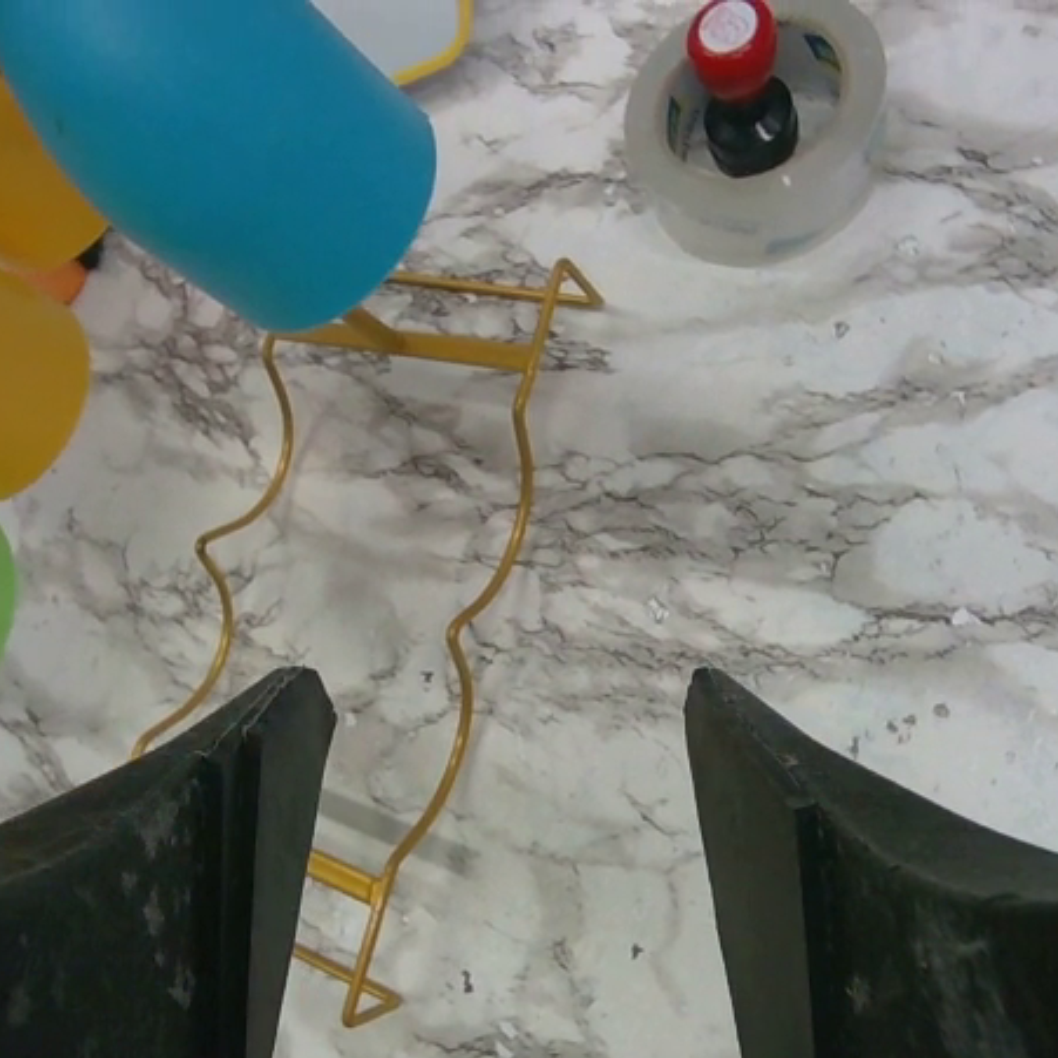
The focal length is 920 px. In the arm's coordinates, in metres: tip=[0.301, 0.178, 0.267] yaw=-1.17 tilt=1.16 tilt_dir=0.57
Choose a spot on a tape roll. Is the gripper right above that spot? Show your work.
Tape roll: at (768, 216)
Spot straight below the gripper: (752, 760)
Error right in the image ≈ 0.030 m
Error up in the image ≈ 0.220 m
Image right, in the arm's axes = (cos(yaw), sin(yaw)) = (cos(-1.17), sin(-1.17)) = (0.390, -0.921)
Image up, in the arm's axes = (-sin(yaw), cos(yaw)) = (0.921, 0.390)
Move = error right × image right + error up × image up = 0.030 × (0.390, -0.921) + 0.220 × (0.921, 0.390) = (0.214, 0.058) m
Target = tip + move = (0.301, 0.178) + (0.214, 0.058) = (0.515, 0.236) m
Length of the move = √(0.214² + 0.058²) = 0.222 m
Lined up (within 0.02 m)? 0.222 ≥ 0.02, so no
